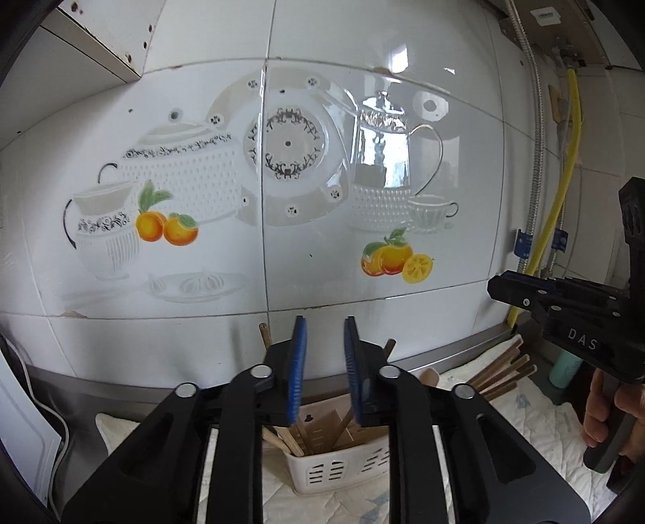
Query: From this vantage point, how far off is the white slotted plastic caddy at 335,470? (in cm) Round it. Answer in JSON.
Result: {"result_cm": 19}
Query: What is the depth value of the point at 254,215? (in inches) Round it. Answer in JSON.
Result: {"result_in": 8}
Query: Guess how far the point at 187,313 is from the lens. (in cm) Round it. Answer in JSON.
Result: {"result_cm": 23}
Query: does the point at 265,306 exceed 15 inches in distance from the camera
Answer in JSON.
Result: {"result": false}
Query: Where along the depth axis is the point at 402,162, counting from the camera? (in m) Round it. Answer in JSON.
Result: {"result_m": 0.24}
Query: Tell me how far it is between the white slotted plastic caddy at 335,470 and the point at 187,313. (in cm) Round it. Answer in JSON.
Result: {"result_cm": 23}
